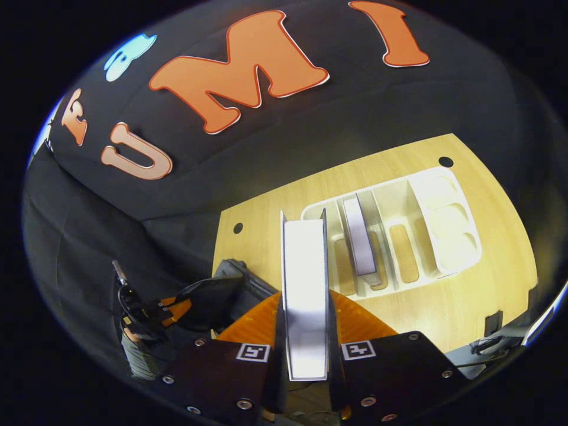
Roughly how much farther back than point <454, 197> is point <362, 86>?
=> 86 mm.
